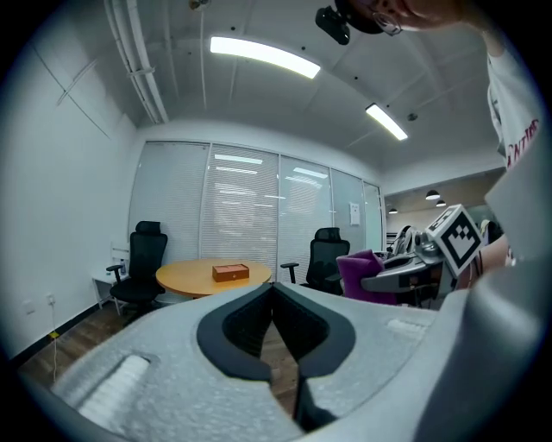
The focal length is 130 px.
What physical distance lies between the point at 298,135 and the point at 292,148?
0.406 meters

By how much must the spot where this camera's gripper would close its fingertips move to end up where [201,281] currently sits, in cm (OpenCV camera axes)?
(-52.0, 38.3, 67.5)

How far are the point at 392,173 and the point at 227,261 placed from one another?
4933mm

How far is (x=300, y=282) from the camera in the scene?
2087mm

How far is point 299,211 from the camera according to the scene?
87.09 inches

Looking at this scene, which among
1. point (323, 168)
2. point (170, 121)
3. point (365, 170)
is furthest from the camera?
point (365, 170)

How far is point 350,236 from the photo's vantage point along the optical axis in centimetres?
262.6

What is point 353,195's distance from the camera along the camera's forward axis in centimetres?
277.7

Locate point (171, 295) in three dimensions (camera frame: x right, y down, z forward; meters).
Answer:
(-1.413, 1.043, 1.343)

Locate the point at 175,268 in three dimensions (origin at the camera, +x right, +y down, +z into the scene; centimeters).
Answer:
(-91.0, 44.7, 98.2)

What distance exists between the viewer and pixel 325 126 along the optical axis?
2704 millimetres

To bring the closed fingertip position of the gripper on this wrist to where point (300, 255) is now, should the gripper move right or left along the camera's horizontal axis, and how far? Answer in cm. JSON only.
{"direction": "right", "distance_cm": 42.4}

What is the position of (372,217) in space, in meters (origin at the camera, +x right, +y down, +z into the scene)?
(2.630, -0.057, 3.057)

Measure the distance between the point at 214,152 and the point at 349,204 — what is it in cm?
287.1

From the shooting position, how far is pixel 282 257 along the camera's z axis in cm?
201.8

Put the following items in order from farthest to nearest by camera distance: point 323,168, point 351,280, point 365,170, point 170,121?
point 365,170 → point 323,168 → point 170,121 → point 351,280

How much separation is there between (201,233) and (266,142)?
1872mm

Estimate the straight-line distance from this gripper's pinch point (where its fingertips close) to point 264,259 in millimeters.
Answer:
1912

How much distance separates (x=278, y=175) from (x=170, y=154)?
5.836 feet

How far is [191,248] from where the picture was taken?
1.613m

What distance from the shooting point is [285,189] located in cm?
215.2

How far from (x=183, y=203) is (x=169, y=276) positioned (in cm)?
118.7

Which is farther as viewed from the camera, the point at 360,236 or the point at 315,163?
the point at 360,236

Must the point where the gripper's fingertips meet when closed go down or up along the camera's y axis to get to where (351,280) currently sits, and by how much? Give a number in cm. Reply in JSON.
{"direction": "down", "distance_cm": 5.1}

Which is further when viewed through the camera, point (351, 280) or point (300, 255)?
point (300, 255)

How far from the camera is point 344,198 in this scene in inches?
104.46

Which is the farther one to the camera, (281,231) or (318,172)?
(318,172)
